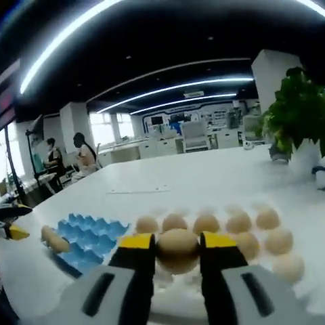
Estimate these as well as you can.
1. Pick the nearer of the point at 177,179 and the point at 160,258. Format: JSON
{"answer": "point at 160,258"}
2. How far is the egg at 177,249 from where the picture was taken? I need it in centimetres. Format: JSON
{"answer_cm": 9}
3. What's the range from the camera to the point at 177,136? I need it in centimetres. Format: JSON
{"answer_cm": 269}
4. Less than 4 cm from the camera: is that where the point at 131,241 is? Format: JSON
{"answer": false}
